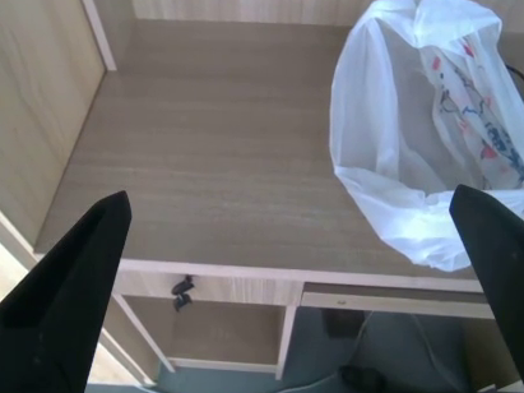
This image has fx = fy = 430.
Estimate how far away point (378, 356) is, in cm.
106.6
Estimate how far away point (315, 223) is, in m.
0.49
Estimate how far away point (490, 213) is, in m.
0.11
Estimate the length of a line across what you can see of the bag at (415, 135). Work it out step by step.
Real size ≈ 20.5 cm
Edges: (334, 164), (519, 98)
Size in pixels = √((519 − 334)² + (164 − 98)²) = 196 px
